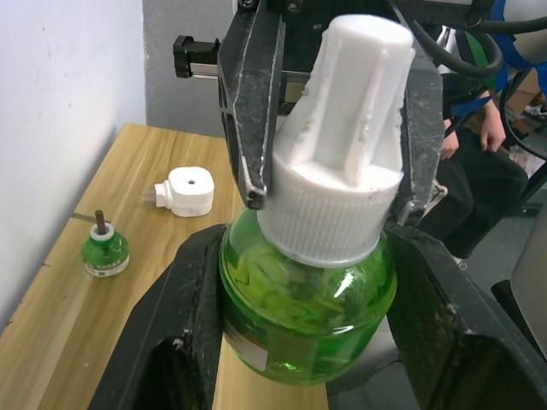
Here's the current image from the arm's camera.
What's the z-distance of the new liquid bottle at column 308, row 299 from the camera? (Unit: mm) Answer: Maybe 66 mm.
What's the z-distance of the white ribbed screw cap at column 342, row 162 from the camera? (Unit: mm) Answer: Maybe 58 mm.
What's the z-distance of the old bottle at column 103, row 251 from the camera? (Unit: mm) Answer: Maybe 324 mm.
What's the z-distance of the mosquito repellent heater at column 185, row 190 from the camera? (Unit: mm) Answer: Maybe 398 mm.
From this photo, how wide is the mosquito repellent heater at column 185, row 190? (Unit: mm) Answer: I'd put it at 70 mm.
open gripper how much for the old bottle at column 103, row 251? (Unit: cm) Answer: That'd be about 4.2 cm.
